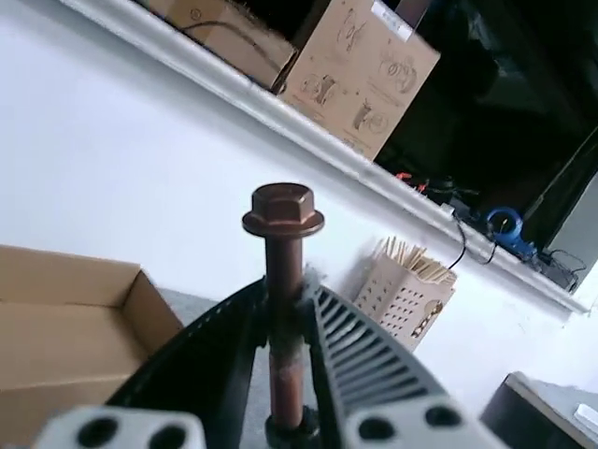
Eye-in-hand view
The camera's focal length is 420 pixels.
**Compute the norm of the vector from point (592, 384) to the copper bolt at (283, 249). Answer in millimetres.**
1947 mm

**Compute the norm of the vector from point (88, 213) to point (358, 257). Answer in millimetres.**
399 mm

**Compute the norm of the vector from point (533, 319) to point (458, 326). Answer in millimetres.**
323 mm

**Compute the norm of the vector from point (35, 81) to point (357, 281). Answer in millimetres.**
512 mm

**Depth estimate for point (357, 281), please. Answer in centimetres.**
69.8 cm

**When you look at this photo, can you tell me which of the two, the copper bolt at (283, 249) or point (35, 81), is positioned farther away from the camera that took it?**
Point (35, 81)

